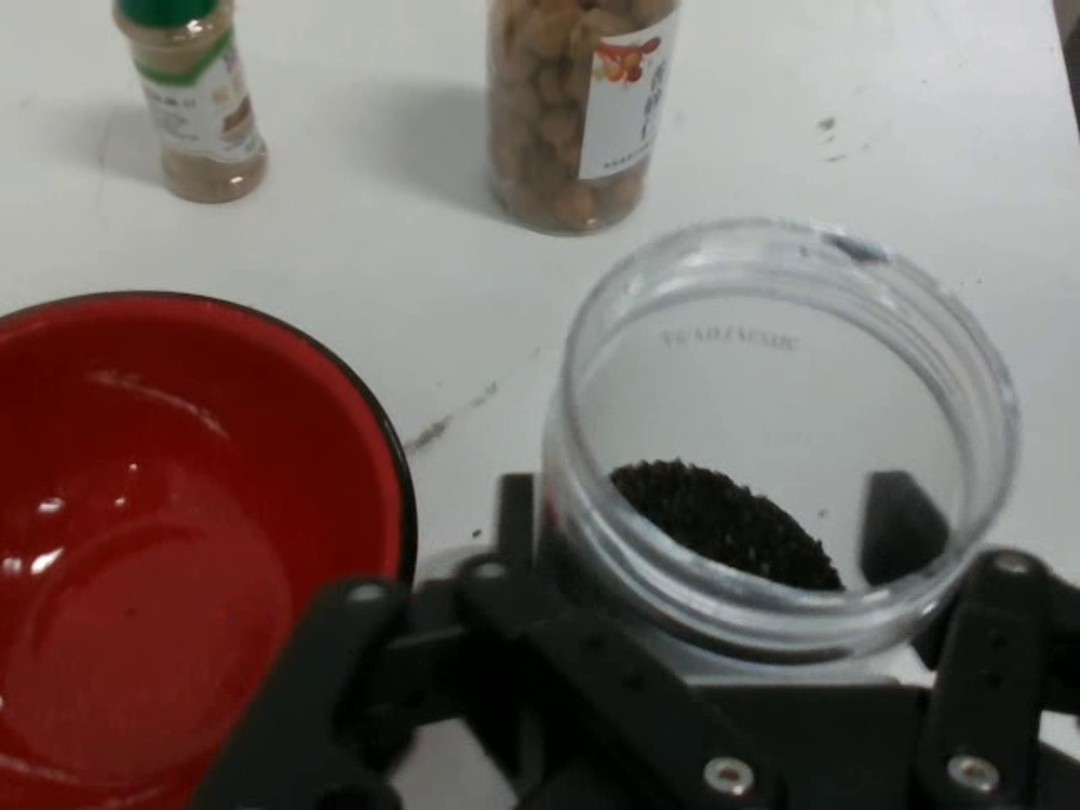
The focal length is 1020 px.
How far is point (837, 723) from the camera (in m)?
0.110
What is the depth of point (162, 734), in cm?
27.7
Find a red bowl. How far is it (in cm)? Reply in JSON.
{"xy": [205, 468], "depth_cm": 30.7}
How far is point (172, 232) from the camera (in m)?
0.378
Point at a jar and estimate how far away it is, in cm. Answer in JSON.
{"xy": [579, 68], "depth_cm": 32.3}
